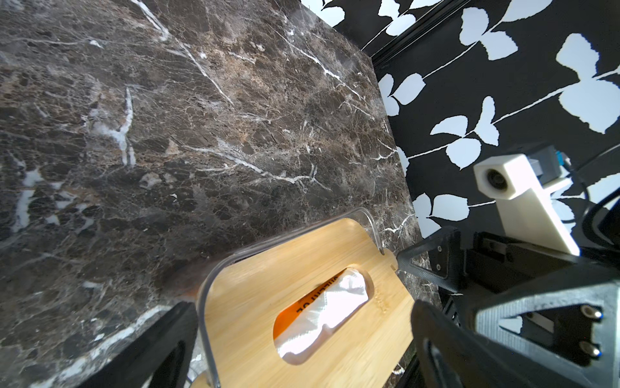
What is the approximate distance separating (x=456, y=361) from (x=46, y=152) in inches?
10.21

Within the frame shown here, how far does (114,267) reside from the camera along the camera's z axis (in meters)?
0.163

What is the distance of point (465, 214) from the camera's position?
0.606 meters

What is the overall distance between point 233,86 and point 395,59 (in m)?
0.647

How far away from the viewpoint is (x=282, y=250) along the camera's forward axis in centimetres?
16.6

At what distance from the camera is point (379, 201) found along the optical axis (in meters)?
0.481

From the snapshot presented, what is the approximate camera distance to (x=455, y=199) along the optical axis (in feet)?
2.036

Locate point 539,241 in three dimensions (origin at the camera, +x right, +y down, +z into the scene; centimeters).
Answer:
(19.8, 4.2, 18.3)

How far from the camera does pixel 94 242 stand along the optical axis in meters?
0.160

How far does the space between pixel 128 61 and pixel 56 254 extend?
0.166 meters

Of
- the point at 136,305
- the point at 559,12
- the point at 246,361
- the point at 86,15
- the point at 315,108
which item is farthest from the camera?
the point at 559,12

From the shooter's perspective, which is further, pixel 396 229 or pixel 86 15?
pixel 396 229

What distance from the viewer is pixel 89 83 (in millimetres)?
181

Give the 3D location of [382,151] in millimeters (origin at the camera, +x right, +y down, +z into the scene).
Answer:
(204, -90, 567)

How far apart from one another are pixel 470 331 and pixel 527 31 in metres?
0.695

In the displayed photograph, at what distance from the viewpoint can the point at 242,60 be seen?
0.308 m

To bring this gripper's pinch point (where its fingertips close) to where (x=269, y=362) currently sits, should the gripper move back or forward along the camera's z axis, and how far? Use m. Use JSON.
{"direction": "forward", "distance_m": 0.029}

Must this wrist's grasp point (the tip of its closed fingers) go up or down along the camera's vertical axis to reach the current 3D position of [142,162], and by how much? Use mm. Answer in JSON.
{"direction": "up", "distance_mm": 72}

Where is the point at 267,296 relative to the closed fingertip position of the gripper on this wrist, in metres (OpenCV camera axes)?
(-0.024, 0.015, 0.046)

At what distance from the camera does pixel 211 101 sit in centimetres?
25.7

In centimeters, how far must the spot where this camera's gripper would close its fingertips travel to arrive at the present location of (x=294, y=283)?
6.3

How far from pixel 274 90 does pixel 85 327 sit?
31.8 centimetres

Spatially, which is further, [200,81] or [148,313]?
[200,81]

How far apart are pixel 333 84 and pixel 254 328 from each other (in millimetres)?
463

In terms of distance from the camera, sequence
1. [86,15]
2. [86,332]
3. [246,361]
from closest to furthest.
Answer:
[246,361] < [86,332] < [86,15]

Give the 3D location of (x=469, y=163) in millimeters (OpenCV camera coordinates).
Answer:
(450, -63, 593)

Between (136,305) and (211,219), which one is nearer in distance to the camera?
(136,305)
